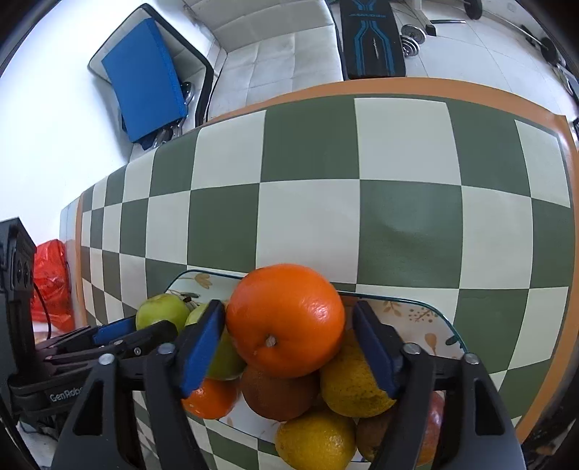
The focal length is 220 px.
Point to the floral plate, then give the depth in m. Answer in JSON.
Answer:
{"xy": [427, 318], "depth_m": 0.109}

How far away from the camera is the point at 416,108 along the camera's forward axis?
12.8cm

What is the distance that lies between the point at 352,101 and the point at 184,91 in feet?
2.462

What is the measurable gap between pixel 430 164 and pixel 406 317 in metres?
0.106

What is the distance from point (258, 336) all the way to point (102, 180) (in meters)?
0.416

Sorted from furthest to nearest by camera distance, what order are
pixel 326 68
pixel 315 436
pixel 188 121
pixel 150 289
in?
pixel 188 121, pixel 326 68, pixel 150 289, pixel 315 436

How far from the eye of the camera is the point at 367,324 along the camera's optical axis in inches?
3.50

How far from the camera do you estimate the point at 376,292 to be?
0.473ft

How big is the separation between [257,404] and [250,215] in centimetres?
13.9

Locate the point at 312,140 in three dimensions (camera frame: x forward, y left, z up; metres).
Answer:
(0.159, -0.019, 0.082)

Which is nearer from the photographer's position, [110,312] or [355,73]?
[110,312]

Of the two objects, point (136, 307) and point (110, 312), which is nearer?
point (136, 307)

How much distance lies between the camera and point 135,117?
0.573 metres

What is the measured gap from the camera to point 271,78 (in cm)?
49.7

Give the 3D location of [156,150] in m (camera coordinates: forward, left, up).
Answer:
(0.227, 0.165, 0.120)

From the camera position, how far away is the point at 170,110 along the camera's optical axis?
0.560 m

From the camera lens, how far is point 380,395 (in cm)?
8.8

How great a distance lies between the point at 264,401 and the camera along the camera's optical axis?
0.110 m
